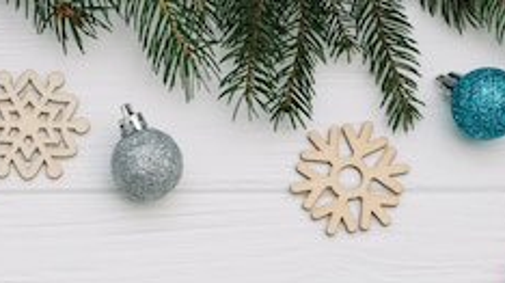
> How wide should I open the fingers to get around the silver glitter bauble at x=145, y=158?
2.7 cm
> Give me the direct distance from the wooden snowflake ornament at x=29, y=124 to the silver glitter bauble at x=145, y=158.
5.6 cm
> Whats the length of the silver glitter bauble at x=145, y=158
4.0 cm
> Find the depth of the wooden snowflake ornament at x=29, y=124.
89.1 cm
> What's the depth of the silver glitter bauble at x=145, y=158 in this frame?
86.6 cm
